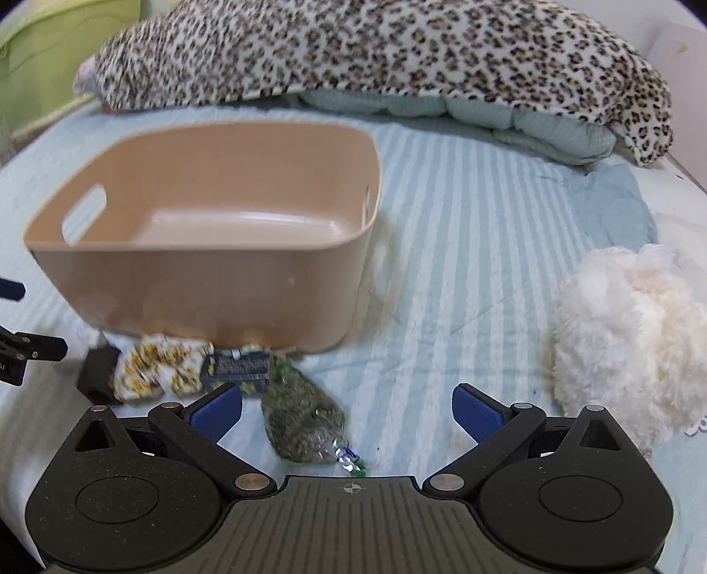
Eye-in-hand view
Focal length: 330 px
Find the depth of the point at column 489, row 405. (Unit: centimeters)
approx. 10.3 cm
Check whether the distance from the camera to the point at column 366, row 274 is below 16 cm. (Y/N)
N
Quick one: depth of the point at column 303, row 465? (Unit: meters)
approx. 0.196 m
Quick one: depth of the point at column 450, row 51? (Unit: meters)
approx. 0.424 m
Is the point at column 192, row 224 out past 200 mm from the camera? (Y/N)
Y
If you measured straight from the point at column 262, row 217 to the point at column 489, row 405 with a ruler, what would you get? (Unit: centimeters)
approx. 32.1 cm
